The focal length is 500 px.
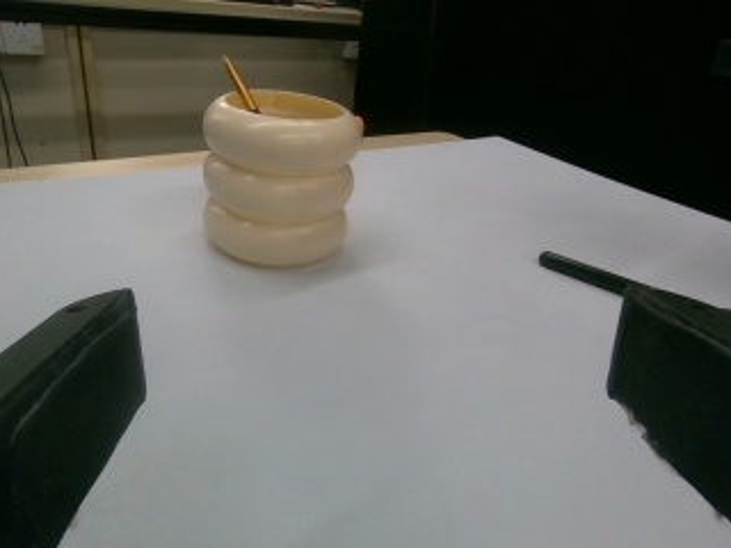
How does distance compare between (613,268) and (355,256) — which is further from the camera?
(613,268)

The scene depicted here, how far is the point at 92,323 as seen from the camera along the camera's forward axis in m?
0.070

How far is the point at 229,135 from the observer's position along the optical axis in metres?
0.288

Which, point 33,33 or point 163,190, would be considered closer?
point 163,190

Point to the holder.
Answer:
[277,179]

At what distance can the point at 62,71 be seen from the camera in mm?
1241

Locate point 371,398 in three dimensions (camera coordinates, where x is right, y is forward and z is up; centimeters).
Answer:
(0.2, 24.2, -6.1)

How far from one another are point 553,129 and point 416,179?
2.548 feet

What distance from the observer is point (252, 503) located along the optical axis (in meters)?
0.184

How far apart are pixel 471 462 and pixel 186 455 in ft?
0.399

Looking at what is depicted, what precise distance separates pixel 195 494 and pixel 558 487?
0.150 m

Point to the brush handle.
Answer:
(585, 270)

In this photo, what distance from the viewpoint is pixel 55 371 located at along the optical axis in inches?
2.38

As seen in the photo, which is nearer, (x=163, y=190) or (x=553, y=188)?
(x=163, y=190)

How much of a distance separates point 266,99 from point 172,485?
26.5 cm

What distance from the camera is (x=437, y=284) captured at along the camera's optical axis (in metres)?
0.349

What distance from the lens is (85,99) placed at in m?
1.311

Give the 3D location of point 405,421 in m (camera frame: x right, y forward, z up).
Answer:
(0.018, 0.234, -0.069)

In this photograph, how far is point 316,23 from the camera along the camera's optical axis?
126.4 centimetres
